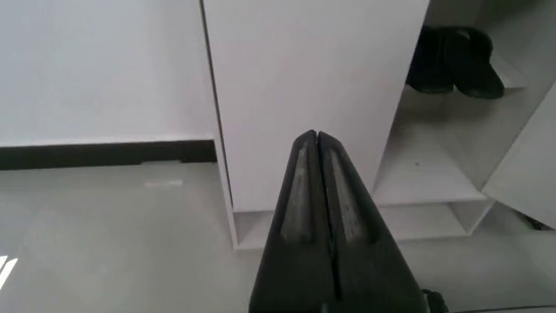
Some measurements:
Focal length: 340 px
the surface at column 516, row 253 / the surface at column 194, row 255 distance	63cm
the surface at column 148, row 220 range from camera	68cm
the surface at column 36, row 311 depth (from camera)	57cm
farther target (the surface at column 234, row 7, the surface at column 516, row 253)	the surface at column 516, row 253
